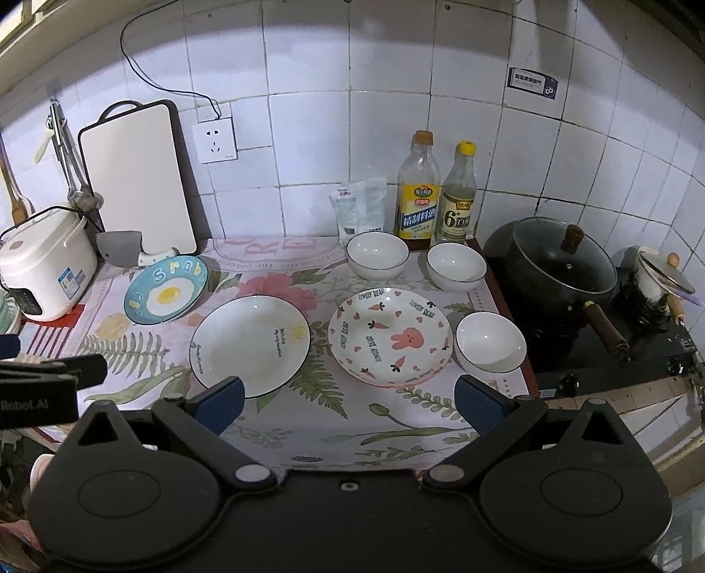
Checking: how far is the spot at column 463, row 115 from my camera right now? In millimeters, please. No need to be exact. Say it as you would aloud.
Answer:
five hundred thirty-eight millimetres
Checking: how far is the white dark-rimmed plate seen at column 250, row 344 from my camera right now? In millimeters, please. No need to be exact. Say it as you would aloud.
Answer:
five hundred twenty-four millimetres
Checking: how far is the rabbit-and-carrot plate seen at column 390, row 337 from my camera right now? In millimeters, please. No need to be exact. Say it as you would aloud.
Answer:
five hundred forty-seven millimetres
Checking: how far is the blue fried-egg plate seen at column 166, row 289 from my camera right now? In millimeters, please. No need to be exact. Say it as you would aloud.
Answer:
six hundred twenty-five millimetres
Checking: how far is the lidded black pot seen at column 560, row 264 from my camera right now? In millimeters, please. No need to be exact. Say it as you would aloud.
Answer:
six hundred eight millimetres
Checking: how far is the spot at column 399, row 252 from my camera right now? In millimeters, please. No need to be exact. Say it as you would aloud.
Answer:
six hundred thirty-four millimetres
What's the depth to the spot at column 339, row 57? In millimeters, please. No need to be exact. Say it as you would aloud.
Answer:
four hundred sixty-three millimetres
Compare the depth of the spot at column 240, row 277 and the spot at column 341, row 397. Which is farther?
Answer:
the spot at column 240, row 277
